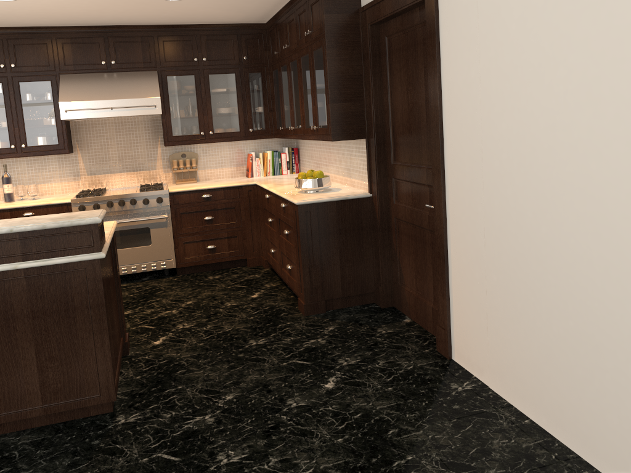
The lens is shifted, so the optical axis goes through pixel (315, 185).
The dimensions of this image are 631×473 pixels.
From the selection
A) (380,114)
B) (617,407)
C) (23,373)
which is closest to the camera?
(617,407)

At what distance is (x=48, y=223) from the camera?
2.72 m

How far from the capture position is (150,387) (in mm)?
3241

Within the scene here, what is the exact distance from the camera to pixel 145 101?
5369 mm

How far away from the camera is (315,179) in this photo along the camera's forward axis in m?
4.49

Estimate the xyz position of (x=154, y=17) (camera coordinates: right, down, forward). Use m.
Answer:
(-1.54, -1.61, 5.23)

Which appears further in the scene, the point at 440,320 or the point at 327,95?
the point at 327,95

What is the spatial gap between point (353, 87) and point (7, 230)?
257cm

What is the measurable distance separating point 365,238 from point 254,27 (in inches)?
112

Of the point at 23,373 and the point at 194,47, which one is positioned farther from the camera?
the point at 194,47

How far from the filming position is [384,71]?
13.3 ft

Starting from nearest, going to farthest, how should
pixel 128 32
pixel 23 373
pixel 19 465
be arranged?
1. pixel 19 465
2. pixel 23 373
3. pixel 128 32

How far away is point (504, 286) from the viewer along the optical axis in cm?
274

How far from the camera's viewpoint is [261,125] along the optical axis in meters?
6.03

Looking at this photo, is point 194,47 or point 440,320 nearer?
point 440,320

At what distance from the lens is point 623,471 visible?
2.12 m

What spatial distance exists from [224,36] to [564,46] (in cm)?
425

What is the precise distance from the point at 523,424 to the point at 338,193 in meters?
2.27

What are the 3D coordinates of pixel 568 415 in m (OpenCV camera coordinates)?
(1.11, 1.01, 2.39)

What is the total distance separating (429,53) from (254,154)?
3250mm

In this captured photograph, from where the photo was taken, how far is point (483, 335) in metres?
2.98

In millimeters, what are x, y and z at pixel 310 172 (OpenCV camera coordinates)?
(-39, -109, 4577)

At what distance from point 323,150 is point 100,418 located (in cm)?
321
